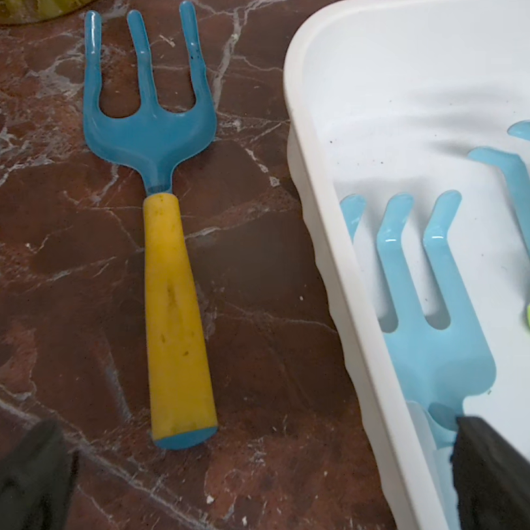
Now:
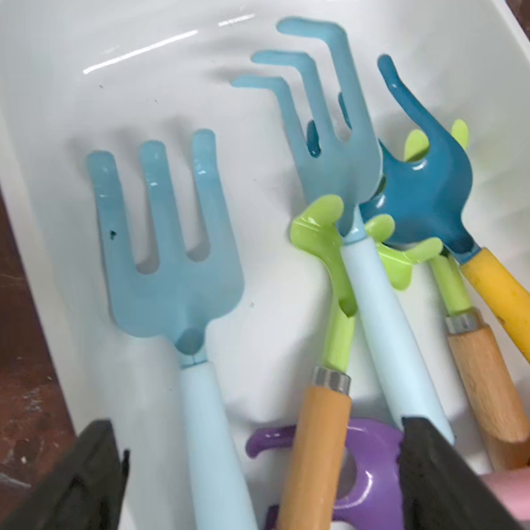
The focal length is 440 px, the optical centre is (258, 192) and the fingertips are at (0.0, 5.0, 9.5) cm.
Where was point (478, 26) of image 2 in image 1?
out of view
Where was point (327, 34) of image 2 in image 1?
out of view
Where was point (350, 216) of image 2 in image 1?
out of view
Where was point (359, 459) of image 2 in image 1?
out of view
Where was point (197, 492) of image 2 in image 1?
out of view
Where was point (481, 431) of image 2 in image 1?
out of view
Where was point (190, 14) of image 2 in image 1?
[423, 88]
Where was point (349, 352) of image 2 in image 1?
out of view
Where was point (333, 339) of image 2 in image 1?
out of view
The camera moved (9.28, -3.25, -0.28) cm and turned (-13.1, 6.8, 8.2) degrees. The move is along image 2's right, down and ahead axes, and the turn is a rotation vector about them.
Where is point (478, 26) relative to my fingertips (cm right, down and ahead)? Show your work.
Same point in image 1: out of view, so can't triangulate
Estimated depth: about 23.9 cm
Right of the camera: about 12.0 cm
Down from the camera: about -8.5 cm
From the fingertips = (right, down, depth) - fingertips = (12.0, -8.5, 23.9) - (0.0, 5.0, 9.5) = (12.0, -13.5, 14.4) cm
Would closing now pinch that exact spot? no
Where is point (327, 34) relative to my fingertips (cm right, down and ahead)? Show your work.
Same point in image 1: out of view, so can't triangulate
Estimated depth: about 20.4 cm
Right of the camera: about 3.2 cm
Down from the camera: about -6.9 cm
From the fingertips = (right, down, depth) - fingertips = (3.2, -6.9, 20.4) - (0.0, 5.0, 9.5) = (3.2, -11.9, 10.9) cm
Would closing now pinch that exact spot? no
